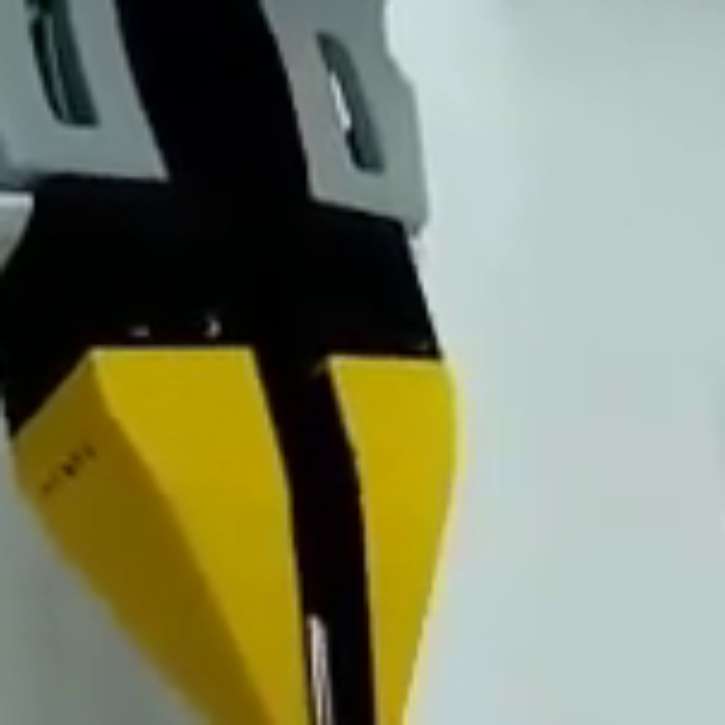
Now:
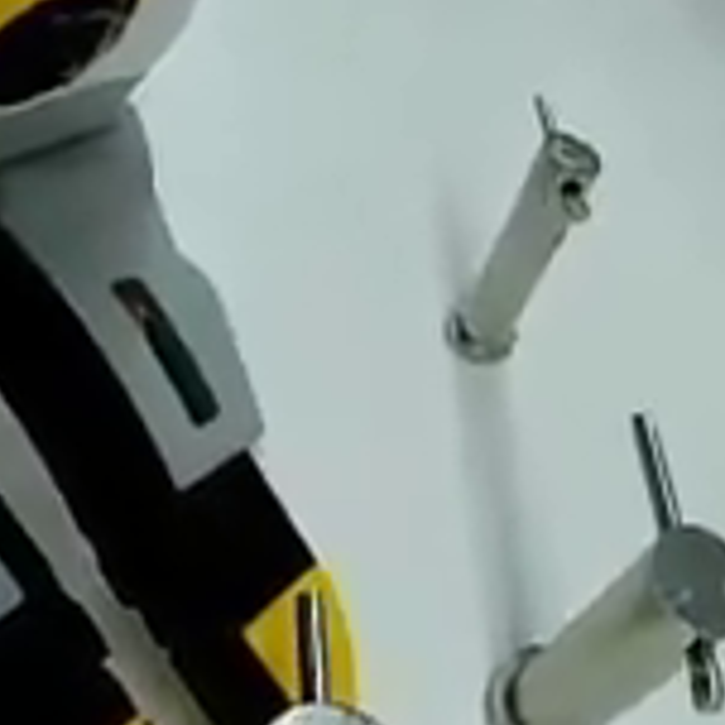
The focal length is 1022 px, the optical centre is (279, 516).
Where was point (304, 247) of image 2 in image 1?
[610, 430]
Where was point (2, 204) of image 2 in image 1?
moved
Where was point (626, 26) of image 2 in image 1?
out of view
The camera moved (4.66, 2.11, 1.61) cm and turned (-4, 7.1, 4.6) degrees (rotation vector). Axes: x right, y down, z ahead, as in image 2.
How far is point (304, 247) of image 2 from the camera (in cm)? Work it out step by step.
Same point in image 1: (610, 430)
Lens distortion: too large to triangulate
Depth by eye ≈ 25.3 cm
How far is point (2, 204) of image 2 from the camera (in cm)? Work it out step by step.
Same point in image 1: it moved, so can't triangulate
Depth by eye ≈ 14.3 cm
